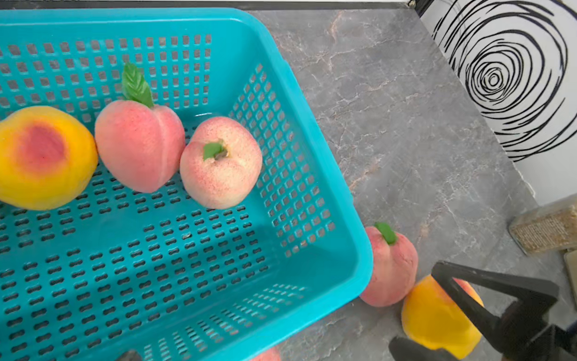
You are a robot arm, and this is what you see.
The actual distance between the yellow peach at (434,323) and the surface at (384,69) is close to 15in.
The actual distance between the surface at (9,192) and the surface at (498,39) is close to 28in.
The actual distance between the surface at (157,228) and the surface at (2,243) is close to 5in.
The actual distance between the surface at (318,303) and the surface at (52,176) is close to 8in.
